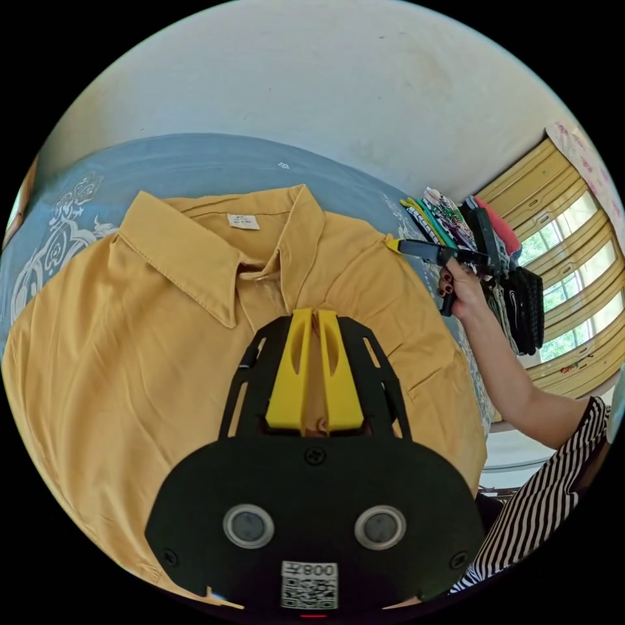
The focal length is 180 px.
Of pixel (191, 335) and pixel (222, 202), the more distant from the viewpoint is pixel (222, 202).
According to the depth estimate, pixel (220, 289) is 158 millimeters from the camera.
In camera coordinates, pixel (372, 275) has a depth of 281 millimeters.
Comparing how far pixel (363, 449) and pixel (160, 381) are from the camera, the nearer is pixel (363, 449).
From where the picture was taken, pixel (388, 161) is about 548 millimeters away.
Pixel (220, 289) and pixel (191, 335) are 50 millimeters apart.
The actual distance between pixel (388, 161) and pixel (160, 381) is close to 932 millimeters.
